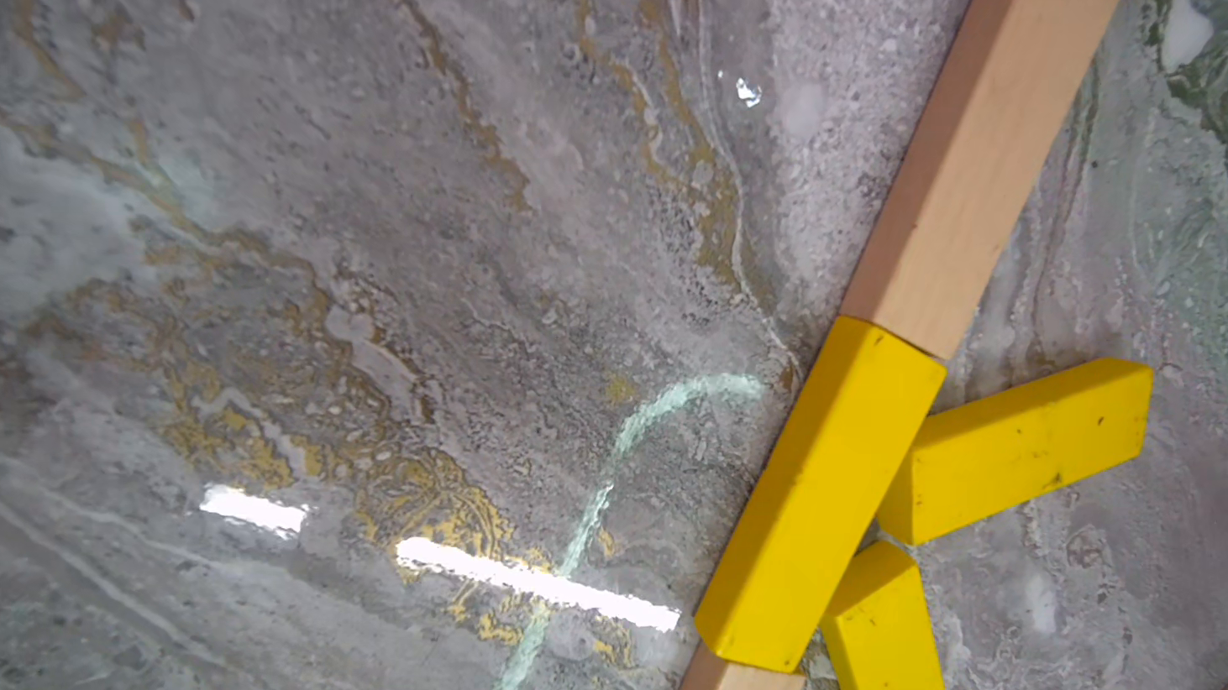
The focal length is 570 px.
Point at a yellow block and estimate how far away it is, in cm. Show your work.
Pixel: (873, 383)
Endpoints: (738, 661), (895, 337)
Size in the image = sqrt((895 - 738)^2 + (661 - 337)^2) = 360 px
True size ≈ 9.0 cm
Distance from the camera = focal length * true size / size in the image = 570 * 9.0 / 360 = 14.2 cm
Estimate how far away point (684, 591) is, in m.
0.162
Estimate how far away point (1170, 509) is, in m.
0.223
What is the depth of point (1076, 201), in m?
0.166
